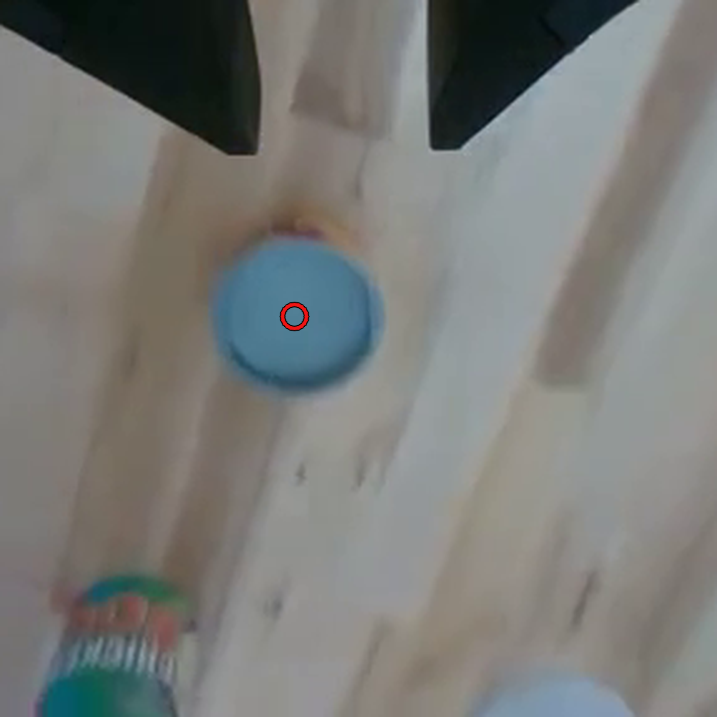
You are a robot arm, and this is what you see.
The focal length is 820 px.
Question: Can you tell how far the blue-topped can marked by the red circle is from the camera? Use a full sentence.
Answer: The distance between the lens and the blue-topped can marked by the red circle is 31.0 centimeters.

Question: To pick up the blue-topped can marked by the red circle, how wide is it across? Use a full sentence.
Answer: Measured across, the blue-topped can marked by the red circle comes to 6.4 centimeters.

